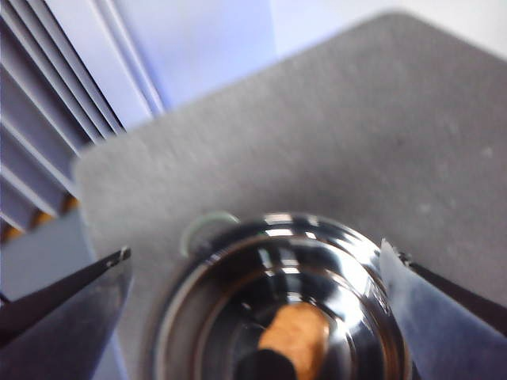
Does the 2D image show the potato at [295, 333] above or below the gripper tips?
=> Below.
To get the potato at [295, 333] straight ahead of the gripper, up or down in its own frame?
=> Down.
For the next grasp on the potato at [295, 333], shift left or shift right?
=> Right.
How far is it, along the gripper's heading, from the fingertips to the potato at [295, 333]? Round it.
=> 6 in.
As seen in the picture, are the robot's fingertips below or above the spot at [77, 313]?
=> Above.
